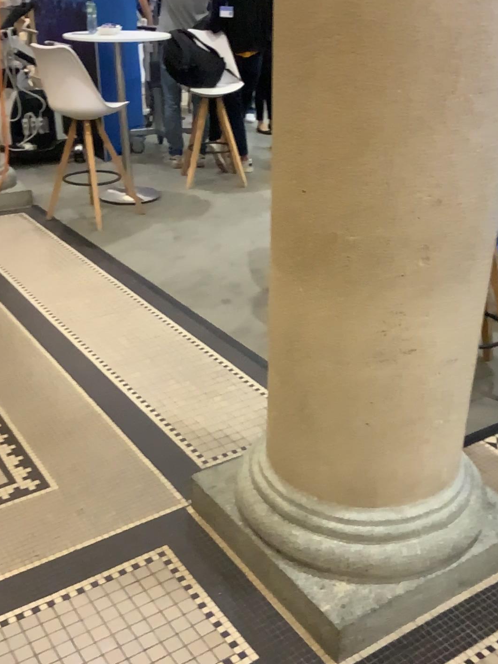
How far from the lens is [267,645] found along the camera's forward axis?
1.81 metres

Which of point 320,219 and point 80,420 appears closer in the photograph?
point 320,219

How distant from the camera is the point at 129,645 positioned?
71.6 inches

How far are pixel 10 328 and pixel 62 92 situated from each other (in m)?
1.78

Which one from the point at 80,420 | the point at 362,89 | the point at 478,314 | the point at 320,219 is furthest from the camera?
the point at 80,420

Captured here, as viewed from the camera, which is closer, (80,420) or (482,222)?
(482,222)

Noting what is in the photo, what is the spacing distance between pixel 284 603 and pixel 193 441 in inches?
32.8

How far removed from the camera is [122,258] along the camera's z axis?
14.3ft

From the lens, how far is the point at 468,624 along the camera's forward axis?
187cm

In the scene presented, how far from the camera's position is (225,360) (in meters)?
3.19

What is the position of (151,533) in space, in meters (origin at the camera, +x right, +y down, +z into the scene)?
(-0.29, 0.59, 2.19)

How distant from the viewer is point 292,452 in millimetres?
1917

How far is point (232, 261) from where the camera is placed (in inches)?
169

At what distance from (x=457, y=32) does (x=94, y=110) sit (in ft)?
11.8

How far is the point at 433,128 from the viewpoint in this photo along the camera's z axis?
148cm

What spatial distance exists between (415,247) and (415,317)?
0.16m

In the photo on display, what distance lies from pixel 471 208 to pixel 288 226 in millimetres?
396

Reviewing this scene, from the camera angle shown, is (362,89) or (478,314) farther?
(478,314)

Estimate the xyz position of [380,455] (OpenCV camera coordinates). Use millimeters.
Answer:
(316, 297, 1796)

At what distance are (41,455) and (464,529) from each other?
4.61ft

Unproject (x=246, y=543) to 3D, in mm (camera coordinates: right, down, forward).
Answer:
(-8, 577, 2038)

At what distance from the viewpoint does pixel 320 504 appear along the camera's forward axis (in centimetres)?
190

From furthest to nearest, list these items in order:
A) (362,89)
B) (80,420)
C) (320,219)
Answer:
(80,420) → (320,219) → (362,89)
